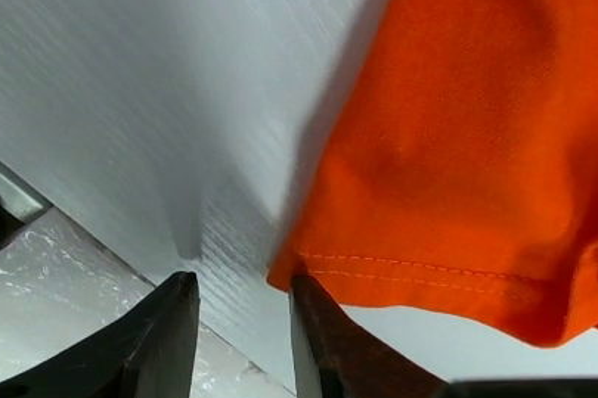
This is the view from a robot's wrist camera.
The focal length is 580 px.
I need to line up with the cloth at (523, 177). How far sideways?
Right: 0.060 m.
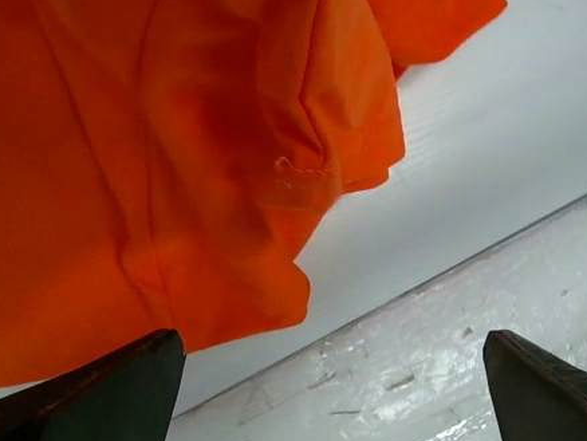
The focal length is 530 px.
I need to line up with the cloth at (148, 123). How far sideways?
Left: 0.065 m.
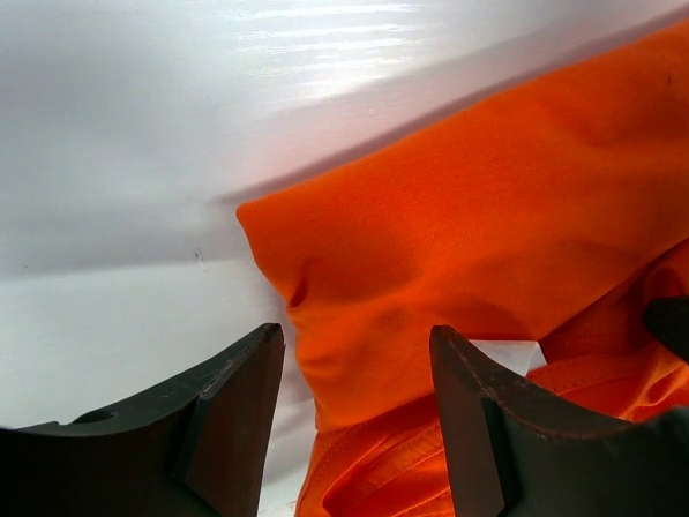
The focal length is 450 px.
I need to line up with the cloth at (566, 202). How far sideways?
Right: 0.071 m.
